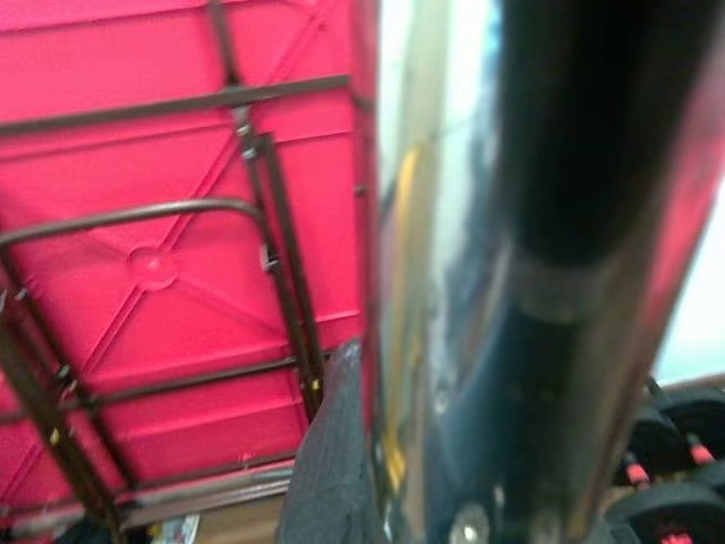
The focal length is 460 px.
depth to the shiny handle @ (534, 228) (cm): 10.1
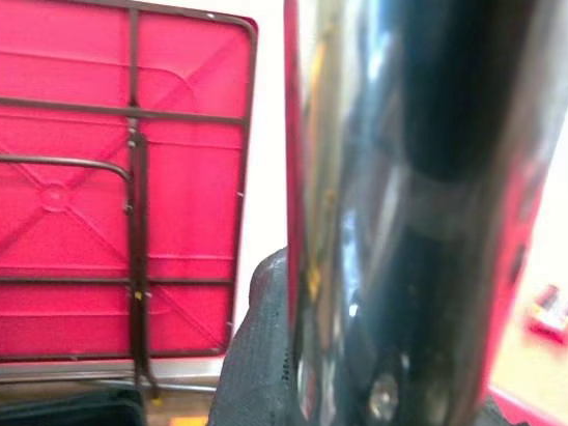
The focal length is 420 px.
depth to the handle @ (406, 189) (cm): 6.9
